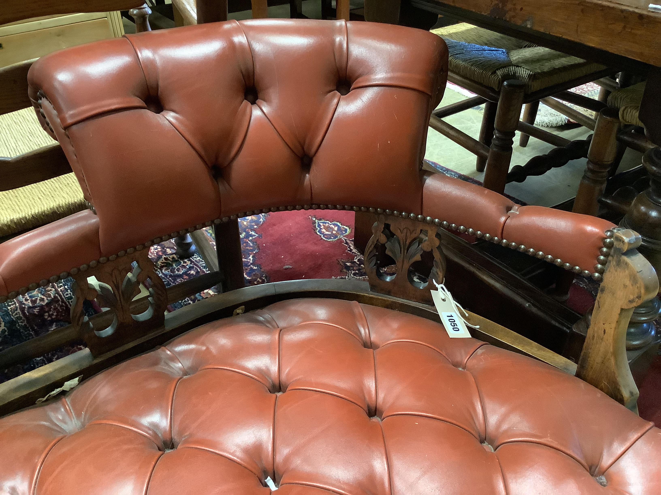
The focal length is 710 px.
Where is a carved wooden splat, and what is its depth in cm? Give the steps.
Pixel: (119, 301)
Opposite edges: (86, 343), (150, 260)
Apparent size = sqrt((150 - 86)^2 + (343 - 260)^2) = 105 px
Physical size ≈ 12.1 cm
Distance from the camera = focal length * physical size / apparent size = 710 * 12.1 / 105 = 81.8 cm
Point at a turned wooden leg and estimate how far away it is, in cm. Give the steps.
Pixel: (504, 134)
Opposite edges: (492, 190), (515, 79)
Apparent size = sqrt((515 - 492)^2 + (190 - 79)^2) = 113 px
Physical size ≈ 21.1 cm
Distance from the camera = focal length * physical size / apparent size = 710 * 21.1 / 113 = 132.6 cm
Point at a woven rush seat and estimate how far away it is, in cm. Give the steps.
Pixel: (508, 59)
Opposite edges: (432, 32), (603, 69)
Apparent size = sqrt((603 - 432)^2 + (69 - 32)^2) = 175 px
Physical size ≈ 33.5 cm
Distance from the camera = focal length * physical size / apparent size = 710 * 33.5 / 175 = 135.9 cm
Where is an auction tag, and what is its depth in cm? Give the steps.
Pixel: (449, 313)
Opposite edges: (434, 282), (463, 338)
Apparent size = sqrt((463 - 434)^2 + (338 - 282)^2) = 63 px
Physical size ≈ 7.7 cm
Distance from the camera = focal length * physical size / apparent size = 710 * 7.7 / 63 = 86.8 cm
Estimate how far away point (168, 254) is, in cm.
143.7
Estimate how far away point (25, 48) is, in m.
1.702
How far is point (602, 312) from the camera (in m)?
0.761
